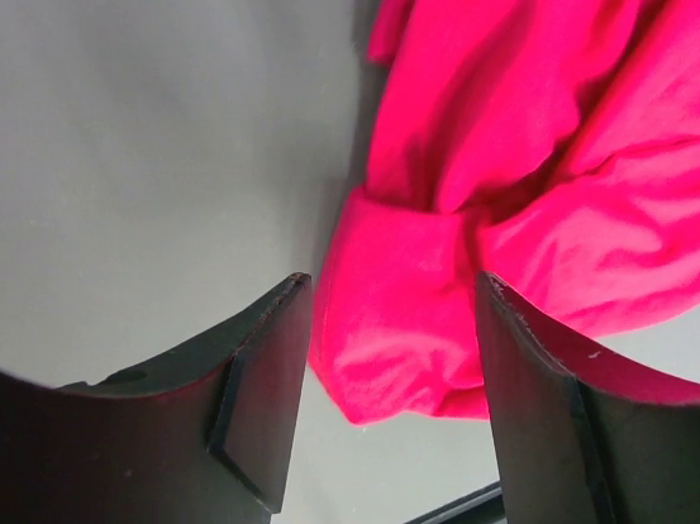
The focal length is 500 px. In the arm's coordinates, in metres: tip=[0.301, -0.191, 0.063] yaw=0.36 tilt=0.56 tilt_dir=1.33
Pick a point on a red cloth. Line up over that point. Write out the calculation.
Red cloth: at (580, 143)
Spot straight below the gripper: (367, 248)
Error right in the image ≈ 0.091 m
Error up in the image ≈ 0.026 m
Image right, in the arm's axes = (cos(yaw), sin(yaw)) = (cos(0.36), sin(0.36)) = (0.936, 0.352)
Image up, in the arm's axes = (-sin(yaw), cos(yaw)) = (-0.352, 0.936)
Move = error right × image right + error up × image up = 0.091 × (0.936, 0.352) + 0.026 × (-0.352, 0.936) = (0.076, 0.056) m
New position = tip + move = (0.301, -0.191) + (0.076, 0.056) = (0.377, -0.135) m
Length of the move = √(0.076² + 0.056²) = 0.094 m
Lined up already (within 0.02 m)? 0.094 ≥ 0.02, so no
